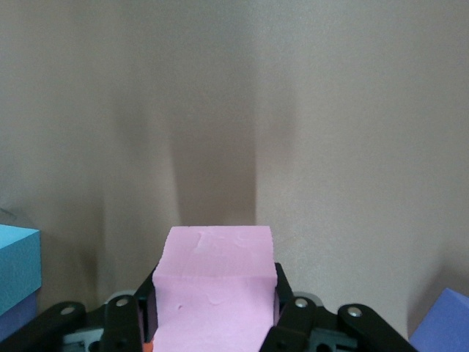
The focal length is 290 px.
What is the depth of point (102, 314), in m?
0.112
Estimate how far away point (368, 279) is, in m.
0.248
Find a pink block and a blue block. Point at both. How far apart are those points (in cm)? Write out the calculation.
Pink block: pixel (215, 274), depth: about 13.2 cm
Blue block: pixel (20, 245), depth: about 24.6 cm
Difference in the image plane: about 18.0 cm
Depth difference = 24.6 - 13.2 = 11.4 cm
Total distance = sqrt(difference in the image plane^2 + depth difference^2) = sqrt(18.0^2 + 11.4^2) = 21.3 cm
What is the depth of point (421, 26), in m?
0.207
